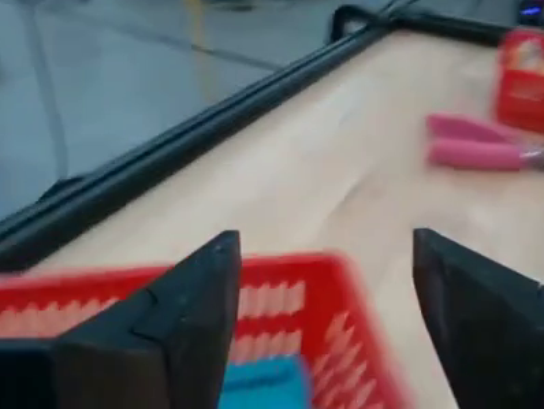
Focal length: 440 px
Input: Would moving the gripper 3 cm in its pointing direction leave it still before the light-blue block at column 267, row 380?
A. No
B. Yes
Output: B
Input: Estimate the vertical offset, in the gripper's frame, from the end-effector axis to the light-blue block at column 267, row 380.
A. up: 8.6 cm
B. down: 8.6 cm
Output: B
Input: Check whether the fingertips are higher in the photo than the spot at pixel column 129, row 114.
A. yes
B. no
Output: B
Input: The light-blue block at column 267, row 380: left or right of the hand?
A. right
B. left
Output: B
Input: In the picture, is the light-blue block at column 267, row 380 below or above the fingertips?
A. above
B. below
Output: B
